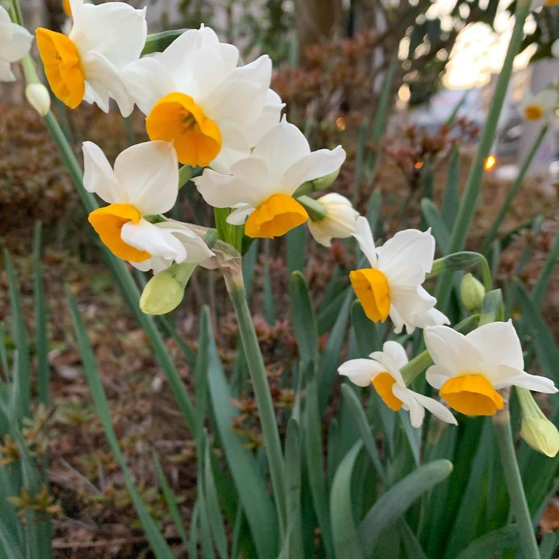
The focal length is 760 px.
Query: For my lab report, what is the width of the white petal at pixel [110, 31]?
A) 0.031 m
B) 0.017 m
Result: B
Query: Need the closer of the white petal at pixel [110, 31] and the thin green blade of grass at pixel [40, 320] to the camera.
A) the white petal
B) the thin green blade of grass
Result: A
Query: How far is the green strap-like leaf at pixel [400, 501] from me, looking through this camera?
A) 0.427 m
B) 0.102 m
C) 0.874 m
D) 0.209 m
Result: D
